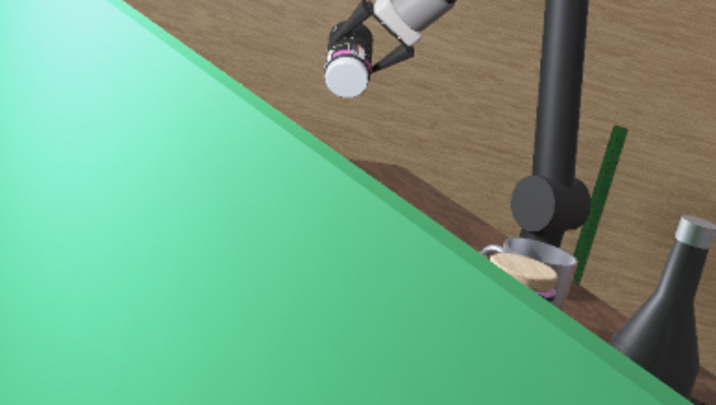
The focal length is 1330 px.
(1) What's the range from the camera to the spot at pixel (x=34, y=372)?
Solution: 1.38 meters
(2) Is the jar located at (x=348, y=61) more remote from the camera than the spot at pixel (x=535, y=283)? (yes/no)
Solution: yes
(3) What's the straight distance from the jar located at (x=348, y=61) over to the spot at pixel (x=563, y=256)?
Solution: 0.56 meters
